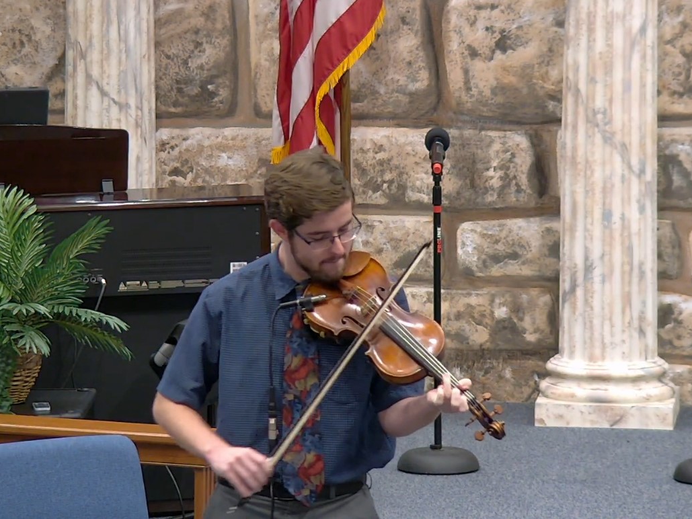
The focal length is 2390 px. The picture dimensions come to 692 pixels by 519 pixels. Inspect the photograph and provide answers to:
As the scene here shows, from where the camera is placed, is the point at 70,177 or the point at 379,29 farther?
the point at 379,29

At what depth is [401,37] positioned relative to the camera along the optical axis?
1092 cm

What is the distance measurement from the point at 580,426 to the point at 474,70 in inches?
80.6

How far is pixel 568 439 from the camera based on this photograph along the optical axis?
9.08m

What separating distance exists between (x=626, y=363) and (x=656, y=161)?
82cm

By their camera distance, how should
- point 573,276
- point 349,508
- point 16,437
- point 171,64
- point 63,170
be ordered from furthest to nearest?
point 171,64 → point 573,276 → point 63,170 → point 16,437 → point 349,508

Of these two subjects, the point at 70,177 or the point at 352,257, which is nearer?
the point at 352,257

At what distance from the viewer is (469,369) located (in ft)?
35.6

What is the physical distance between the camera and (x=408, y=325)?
173 inches

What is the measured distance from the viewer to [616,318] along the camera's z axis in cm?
953

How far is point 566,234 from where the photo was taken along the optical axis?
975 cm

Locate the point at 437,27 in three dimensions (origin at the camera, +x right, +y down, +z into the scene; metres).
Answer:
(0.42, -1.06, 10.88)

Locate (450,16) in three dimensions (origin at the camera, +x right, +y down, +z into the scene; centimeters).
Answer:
(47, -110, 1080)

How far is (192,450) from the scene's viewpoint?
4245mm

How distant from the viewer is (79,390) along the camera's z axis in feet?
21.7

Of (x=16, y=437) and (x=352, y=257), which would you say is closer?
(x=352, y=257)

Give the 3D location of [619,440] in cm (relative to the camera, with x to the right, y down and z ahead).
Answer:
(103, 68, 899)

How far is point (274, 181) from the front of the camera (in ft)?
14.2

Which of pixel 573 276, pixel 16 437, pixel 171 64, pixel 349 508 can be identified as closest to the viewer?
pixel 349 508

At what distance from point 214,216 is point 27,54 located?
508cm

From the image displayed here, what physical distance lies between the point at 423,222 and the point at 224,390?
21.2 ft

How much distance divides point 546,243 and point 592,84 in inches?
47.9

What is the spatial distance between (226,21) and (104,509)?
7265mm
